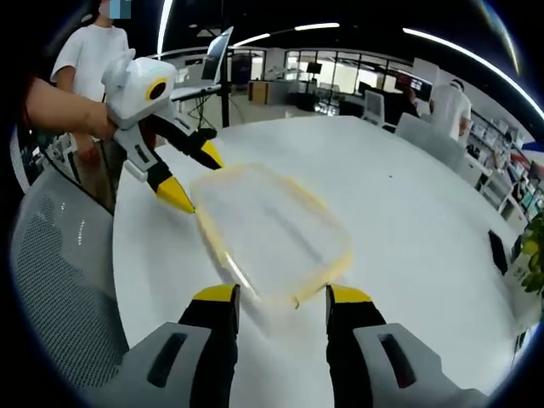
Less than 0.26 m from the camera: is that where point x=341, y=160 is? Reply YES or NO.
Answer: NO.
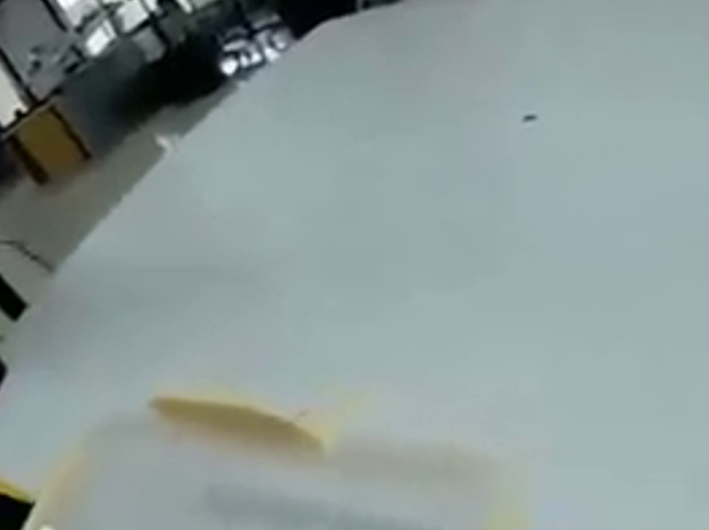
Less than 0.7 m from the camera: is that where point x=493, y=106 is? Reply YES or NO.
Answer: YES.
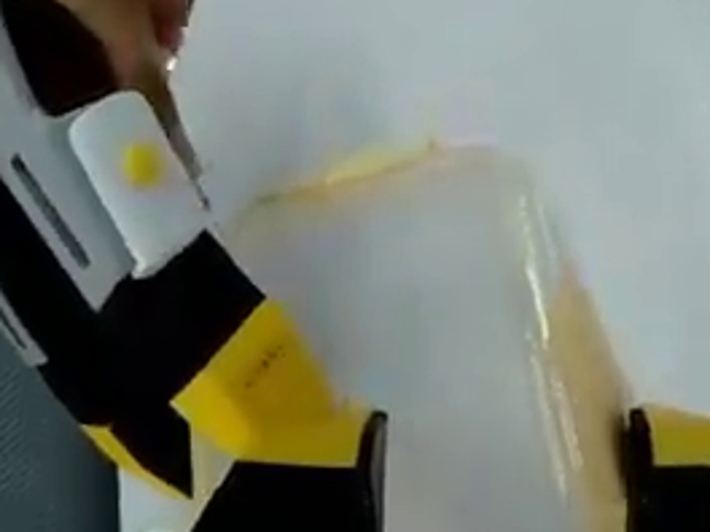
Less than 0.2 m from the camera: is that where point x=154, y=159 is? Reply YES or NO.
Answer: YES.
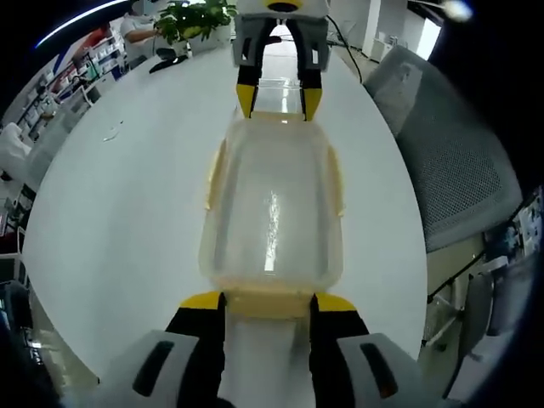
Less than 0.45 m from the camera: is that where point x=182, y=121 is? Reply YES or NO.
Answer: YES.
